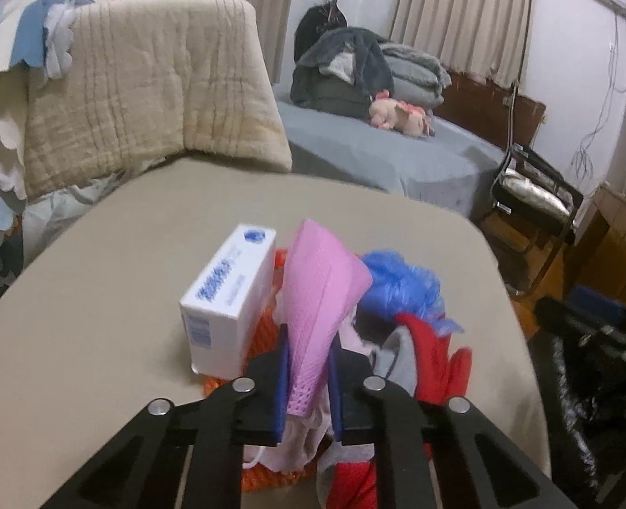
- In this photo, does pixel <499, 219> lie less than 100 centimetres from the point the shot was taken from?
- No.
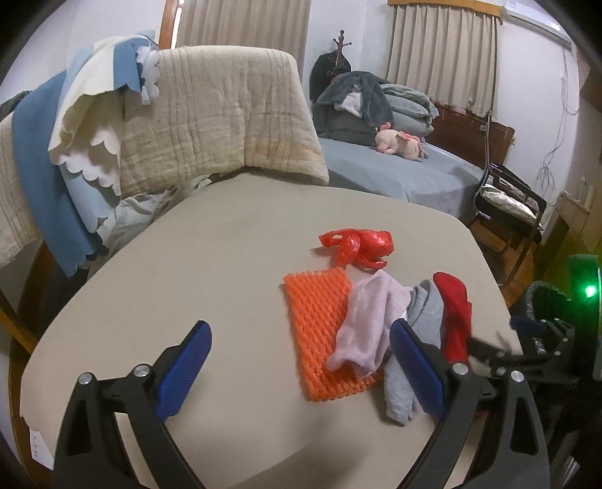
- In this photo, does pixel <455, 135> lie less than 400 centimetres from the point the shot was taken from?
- Yes.
